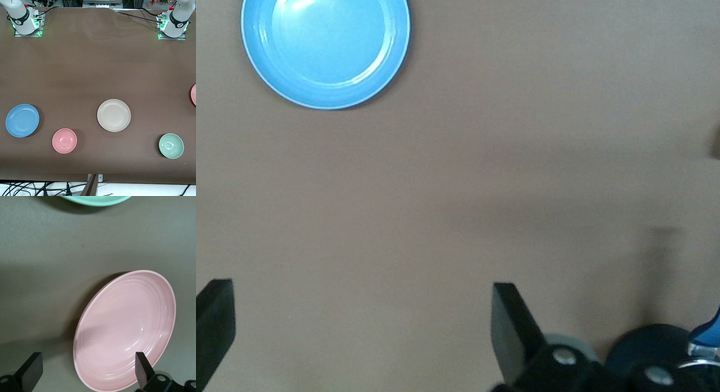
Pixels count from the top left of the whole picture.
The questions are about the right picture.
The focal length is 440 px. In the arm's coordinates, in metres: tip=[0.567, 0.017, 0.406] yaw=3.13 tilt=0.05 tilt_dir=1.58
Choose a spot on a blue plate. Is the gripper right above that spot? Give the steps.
Blue plate: pixel (326, 22)
Spot straight below the gripper: (384, 129)
Error right in the image ≈ -0.068 m
Error up in the image ≈ 0.134 m
Image right, in the arm's axes = (cos(yaw), sin(yaw)) = (cos(3.13), sin(3.13)) = (-1.000, 0.012)
Image up, in the arm's axes = (-sin(yaw), cos(yaw)) = (-0.012, -1.000)
Move = error right * image right + error up * image up = -0.068 * (-1.000, 0.012) + 0.134 * (-0.012, -1.000) = (0.066, -0.135) m
Target = tip + move = (0.567, 0.017) + (0.066, -0.135) = (0.633, -0.118) m
Distance to move = sqrt(0.066^2 + (-0.135)^2) = 0.150 m
Lined up (within 0.02 m)? 0.150 >= 0.02, so no
